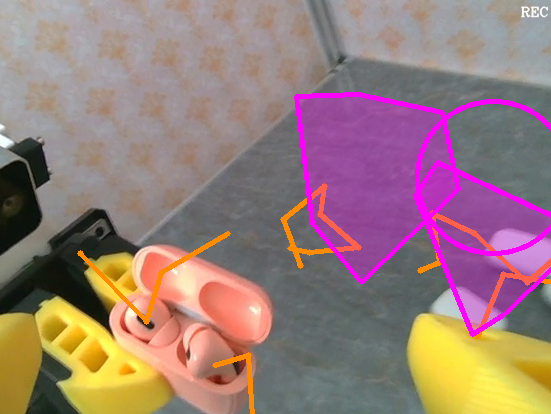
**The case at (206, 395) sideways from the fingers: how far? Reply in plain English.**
The left/right gap between the gripper fingers and the case at (206, 395) measures 0.6cm left.

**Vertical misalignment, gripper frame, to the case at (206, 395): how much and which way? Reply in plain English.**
In the eye-in-hand camera, the up/down gap between the gripper's aim and the case at (206, 395) is 6.0cm down.

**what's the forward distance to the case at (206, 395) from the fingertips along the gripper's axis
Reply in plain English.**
The forward offset of the case at (206, 395) from the gripper's fingertips along the gripper's axis is 2.8cm.

